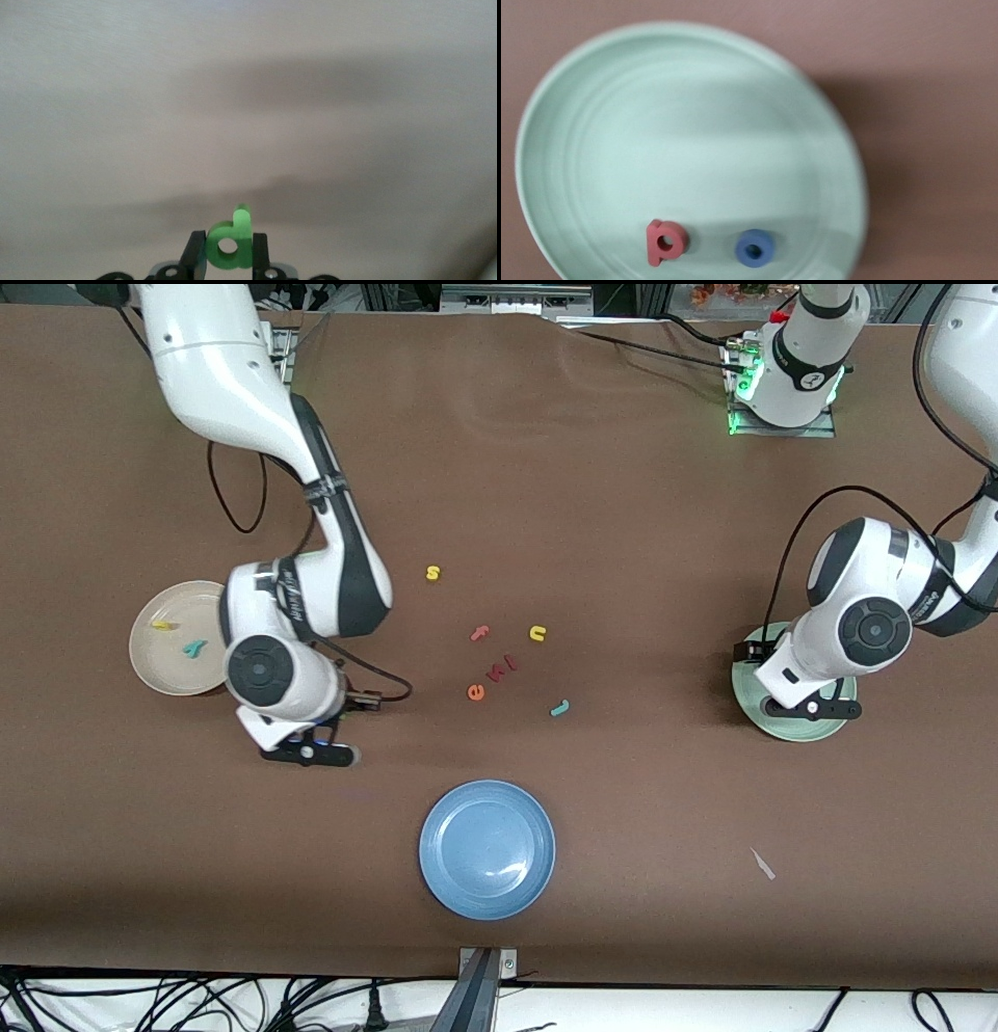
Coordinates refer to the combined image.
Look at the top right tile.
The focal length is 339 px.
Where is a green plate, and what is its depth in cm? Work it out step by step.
Pixel: (599, 110)
Opposite edges: (527, 106), (855, 261)
Size in the image = √((855 − 527)² + (261 − 106)²) = 363 px
Physical size ≈ 19.2 cm
Depth = focal length × physical size / size in the image = 339 × 19.2 / 363 = 17.9 cm
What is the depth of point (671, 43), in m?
0.167
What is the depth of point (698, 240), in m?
0.218
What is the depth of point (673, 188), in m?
0.208
